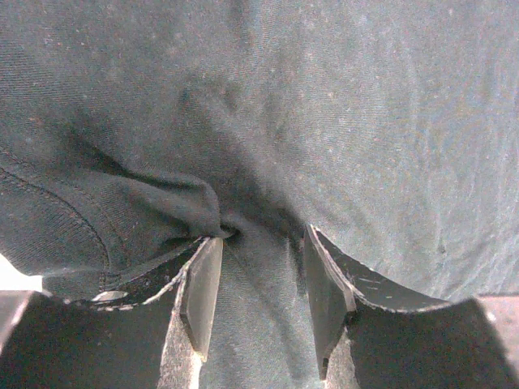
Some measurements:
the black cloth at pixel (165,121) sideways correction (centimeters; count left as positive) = 3.9
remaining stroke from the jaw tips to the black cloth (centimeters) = 2.6
